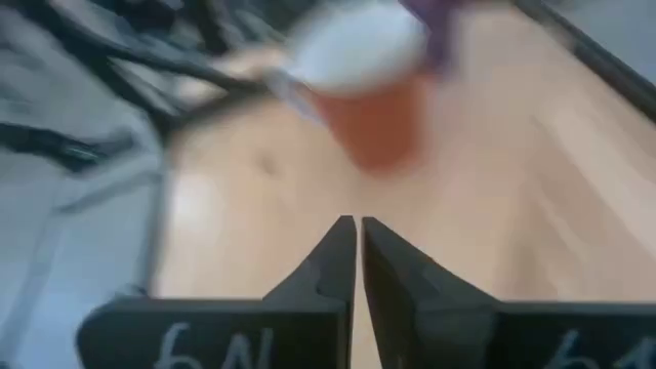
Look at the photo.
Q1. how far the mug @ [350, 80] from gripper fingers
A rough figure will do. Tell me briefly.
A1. 158 millimeters, roughly.

